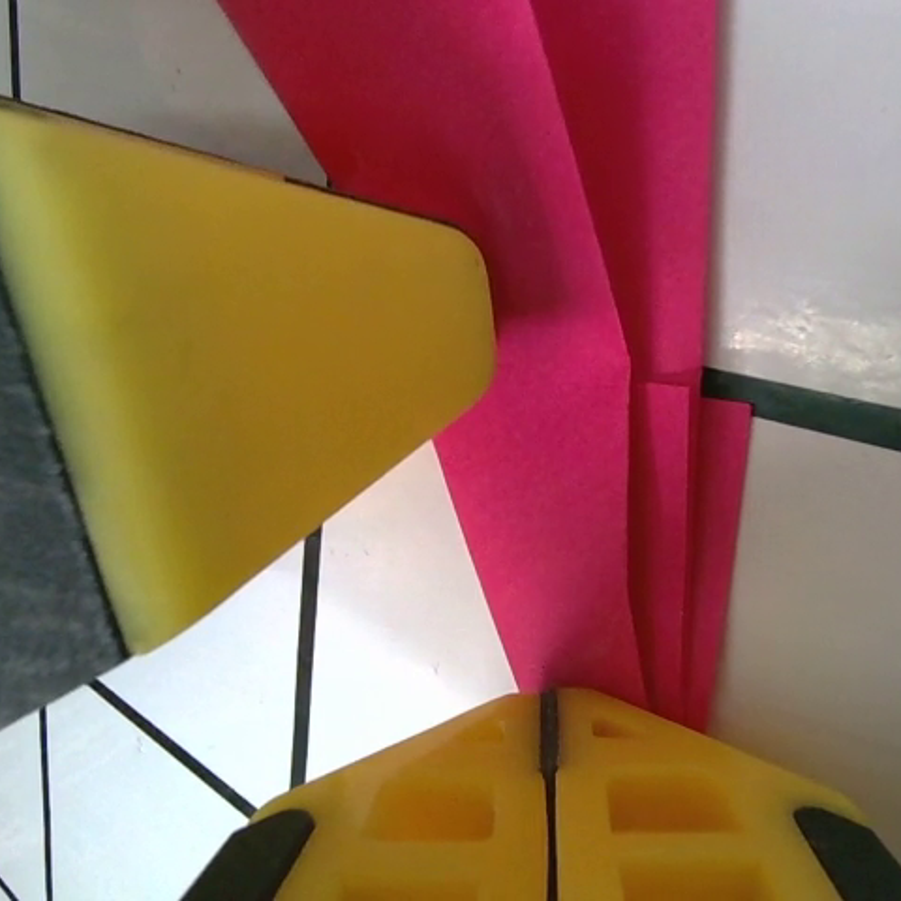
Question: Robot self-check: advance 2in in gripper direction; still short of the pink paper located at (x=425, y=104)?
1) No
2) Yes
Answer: 1)

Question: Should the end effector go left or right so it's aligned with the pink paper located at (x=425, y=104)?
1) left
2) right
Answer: 1)

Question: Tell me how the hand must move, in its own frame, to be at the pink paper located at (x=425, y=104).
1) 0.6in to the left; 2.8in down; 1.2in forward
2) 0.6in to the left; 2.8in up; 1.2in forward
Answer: 2)

